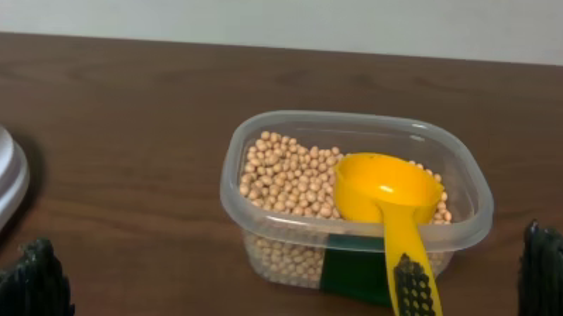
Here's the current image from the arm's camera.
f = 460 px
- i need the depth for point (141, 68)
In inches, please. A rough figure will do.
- Approx. 21 inches.
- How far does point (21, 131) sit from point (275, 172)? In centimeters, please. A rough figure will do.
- Approx. 26 centimeters.
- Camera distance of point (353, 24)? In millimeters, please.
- Approx. 595 millimeters.
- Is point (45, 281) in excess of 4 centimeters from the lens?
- Yes.
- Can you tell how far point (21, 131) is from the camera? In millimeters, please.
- Approx. 421 millimeters.
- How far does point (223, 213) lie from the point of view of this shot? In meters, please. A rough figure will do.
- Approx. 0.35 meters.
